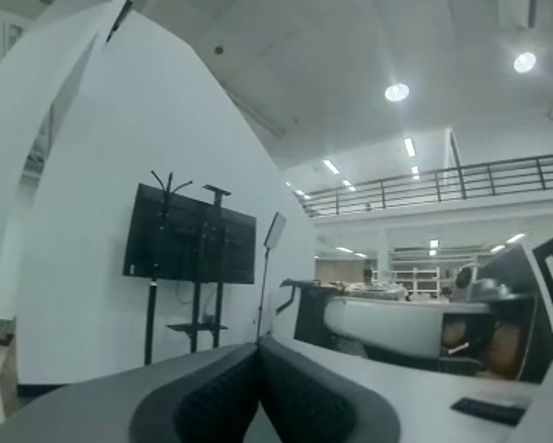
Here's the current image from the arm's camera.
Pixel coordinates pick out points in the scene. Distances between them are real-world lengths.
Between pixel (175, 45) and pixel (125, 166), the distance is 1.50 metres.
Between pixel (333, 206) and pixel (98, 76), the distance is 5.26 metres.
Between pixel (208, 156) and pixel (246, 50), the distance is 3.32 metres.
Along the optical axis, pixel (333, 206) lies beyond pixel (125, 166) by 4.18 metres.
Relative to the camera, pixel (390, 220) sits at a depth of 4.41 metres.
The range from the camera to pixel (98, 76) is 1.22 metres.
